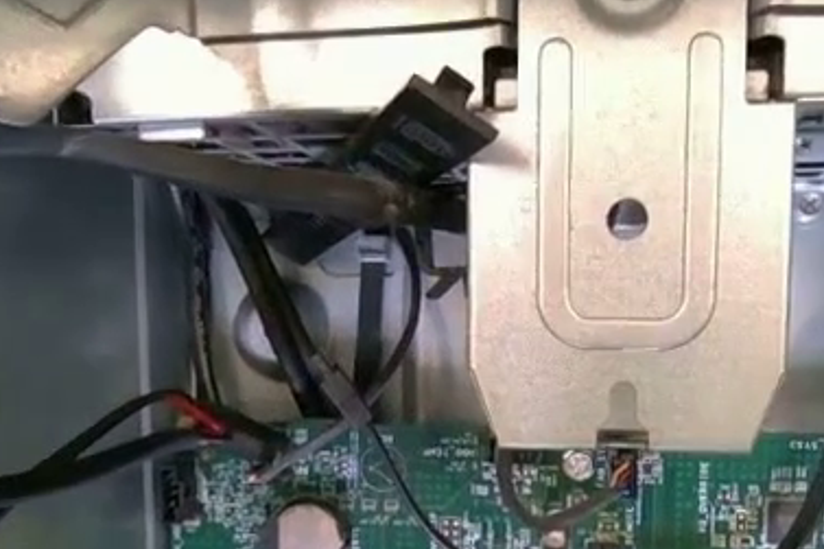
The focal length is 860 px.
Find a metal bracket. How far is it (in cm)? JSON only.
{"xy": [630, 173], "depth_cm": 13.1}
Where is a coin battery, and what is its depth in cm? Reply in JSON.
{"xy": [313, 539], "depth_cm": 22.7}
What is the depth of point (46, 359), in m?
0.189
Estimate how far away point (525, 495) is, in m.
0.222
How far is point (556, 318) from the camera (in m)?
0.134
